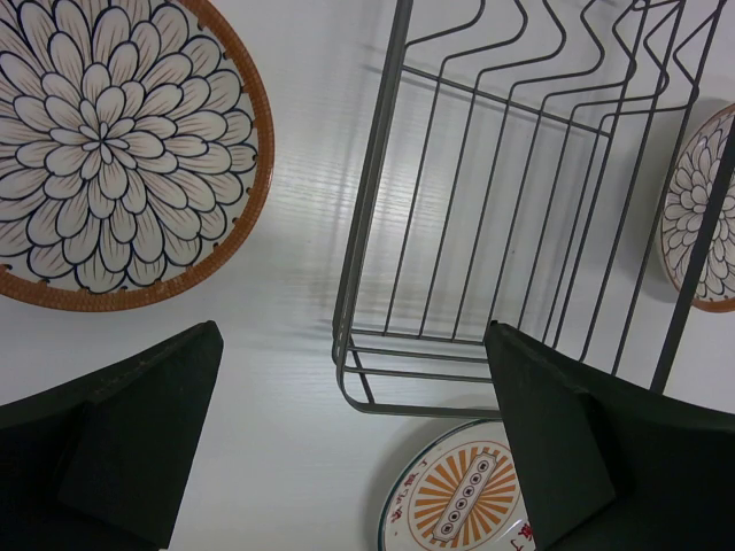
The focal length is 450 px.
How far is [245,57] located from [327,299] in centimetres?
17.5

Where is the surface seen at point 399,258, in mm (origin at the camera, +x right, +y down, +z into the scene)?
(22, -14, 361)

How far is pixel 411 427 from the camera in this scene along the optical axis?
0.40m

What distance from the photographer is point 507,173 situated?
37.6 cm

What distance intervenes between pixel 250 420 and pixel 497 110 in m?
0.32

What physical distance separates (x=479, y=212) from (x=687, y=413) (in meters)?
0.31

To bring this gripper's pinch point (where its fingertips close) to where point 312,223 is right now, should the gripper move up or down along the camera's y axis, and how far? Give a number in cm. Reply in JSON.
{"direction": "up", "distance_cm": 5.8}

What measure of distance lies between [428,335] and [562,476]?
0.29m

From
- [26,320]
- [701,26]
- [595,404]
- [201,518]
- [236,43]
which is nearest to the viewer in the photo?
[595,404]

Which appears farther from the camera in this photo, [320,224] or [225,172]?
[320,224]

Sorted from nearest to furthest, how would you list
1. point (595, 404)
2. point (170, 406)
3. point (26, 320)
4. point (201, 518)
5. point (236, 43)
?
point (595, 404)
point (170, 406)
point (236, 43)
point (26, 320)
point (201, 518)

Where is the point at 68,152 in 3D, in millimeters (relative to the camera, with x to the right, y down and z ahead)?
(-186, -76, 273)

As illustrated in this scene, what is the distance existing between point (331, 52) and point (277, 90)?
0.05m

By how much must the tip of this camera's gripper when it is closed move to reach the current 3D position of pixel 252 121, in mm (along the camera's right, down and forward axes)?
(-69, -117, 136)

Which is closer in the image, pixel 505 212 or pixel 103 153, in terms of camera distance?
pixel 103 153

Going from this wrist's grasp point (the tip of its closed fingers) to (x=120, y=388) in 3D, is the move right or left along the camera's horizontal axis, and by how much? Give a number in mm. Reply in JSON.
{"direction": "left", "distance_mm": 44}

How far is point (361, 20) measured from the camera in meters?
0.31

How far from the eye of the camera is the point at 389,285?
0.36 m

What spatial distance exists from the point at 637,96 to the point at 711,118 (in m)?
0.07

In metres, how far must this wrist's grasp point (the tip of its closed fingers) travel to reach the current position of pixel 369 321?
0.22

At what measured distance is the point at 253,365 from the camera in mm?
342

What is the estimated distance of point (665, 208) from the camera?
0.44m

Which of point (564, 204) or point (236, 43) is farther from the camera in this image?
point (564, 204)

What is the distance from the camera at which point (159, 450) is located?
10.5cm

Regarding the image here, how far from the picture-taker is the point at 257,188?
289mm

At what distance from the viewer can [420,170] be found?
349 mm

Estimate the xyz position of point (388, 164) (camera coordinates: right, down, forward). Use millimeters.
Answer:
(13, -85, 342)
